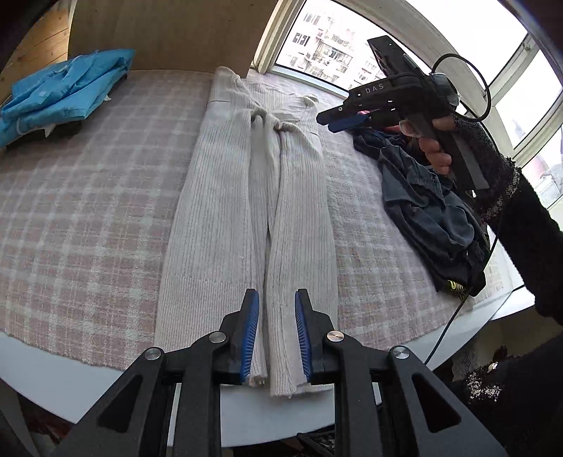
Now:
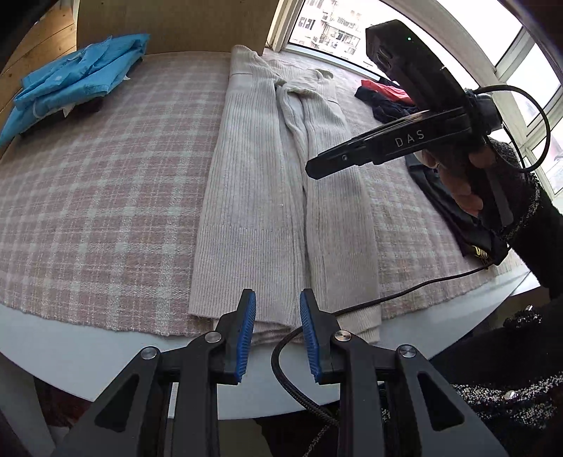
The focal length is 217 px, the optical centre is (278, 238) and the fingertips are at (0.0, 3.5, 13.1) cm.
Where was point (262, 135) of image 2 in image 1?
[230, 175]
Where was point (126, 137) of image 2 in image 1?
[100, 168]
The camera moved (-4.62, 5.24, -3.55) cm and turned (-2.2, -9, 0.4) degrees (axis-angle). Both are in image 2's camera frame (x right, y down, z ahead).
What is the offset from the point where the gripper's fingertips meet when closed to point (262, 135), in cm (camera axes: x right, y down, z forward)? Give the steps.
Same point in image 1: (230, 175)
Lens distortion: too large to triangulate
Depth ≈ 22.2 cm
Right of the camera ≈ -1.8 cm
Down from the camera ≈ -11.5 cm
From the fingertips = (right, down, depth) - fingertips = (-1.8, -11.5, 22.2) - (0.0, 3.5, 13.1) = (-1.8, -15.0, 9.1) cm
Is that point where the fingertips would close? no
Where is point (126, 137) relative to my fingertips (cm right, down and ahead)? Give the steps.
Same point in image 1: (100, 168)
Lens distortion: too large to triangulate
Depth ≈ 19.4 cm
Right of the camera ≈ -18.5 cm
Down from the camera ≈ -12.2 cm
From the fingertips = (right, down, depth) - fingertips = (-18.5, -12.2, 19.4) - (0.0, 3.5, 13.1) = (-18.5, -15.7, 6.3) cm
Is that point where the fingertips would close? no
